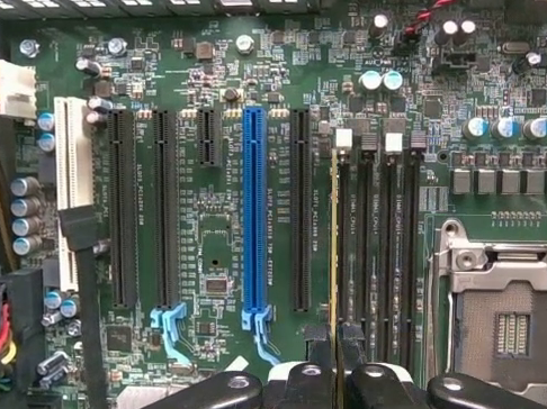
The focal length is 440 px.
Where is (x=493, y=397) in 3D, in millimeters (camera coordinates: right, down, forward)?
(47, 41, 91)

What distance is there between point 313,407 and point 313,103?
5.44 inches

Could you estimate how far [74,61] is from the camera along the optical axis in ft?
0.683

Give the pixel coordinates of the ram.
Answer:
(335,256)

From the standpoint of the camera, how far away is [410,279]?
0.648ft

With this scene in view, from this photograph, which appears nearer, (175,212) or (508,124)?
(508,124)

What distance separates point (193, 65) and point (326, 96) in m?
0.062

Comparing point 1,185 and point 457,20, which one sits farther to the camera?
point 1,185

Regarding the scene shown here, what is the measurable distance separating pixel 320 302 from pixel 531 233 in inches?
3.95

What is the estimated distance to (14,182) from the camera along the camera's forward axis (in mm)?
209

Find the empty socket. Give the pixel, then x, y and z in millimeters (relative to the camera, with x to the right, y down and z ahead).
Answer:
[517, 319], at (110, 52, 193)

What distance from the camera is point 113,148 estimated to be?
20.0 cm

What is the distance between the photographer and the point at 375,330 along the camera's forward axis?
20.1 cm

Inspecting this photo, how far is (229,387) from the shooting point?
9.9 centimetres

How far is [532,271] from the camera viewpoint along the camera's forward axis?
18.7 cm

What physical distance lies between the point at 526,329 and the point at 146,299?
176 millimetres

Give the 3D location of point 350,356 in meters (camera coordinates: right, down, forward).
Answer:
(0.022, 0.043, 0.124)

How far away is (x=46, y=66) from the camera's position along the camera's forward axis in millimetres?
210

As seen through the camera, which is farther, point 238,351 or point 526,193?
point 238,351
